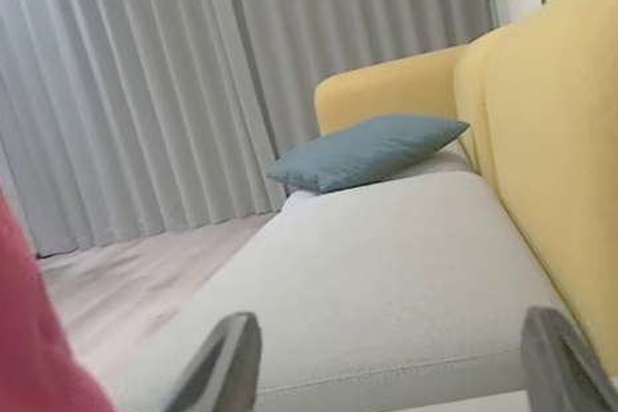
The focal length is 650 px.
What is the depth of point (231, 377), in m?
0.094
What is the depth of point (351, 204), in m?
1.443
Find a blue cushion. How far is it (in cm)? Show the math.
Location: (366, 152)
Endpoints: (284, 183), (454, 120)
Size in pixels = sqrt((454 - 284)^2 + (183 - 120)^2) = 181 px
Physical size ≈ 52.0 cm
Distance from the camera = focal length * physical size / size in pixels = 650 * 52.0 / 181 = 186.7 cm
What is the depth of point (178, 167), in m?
3.937
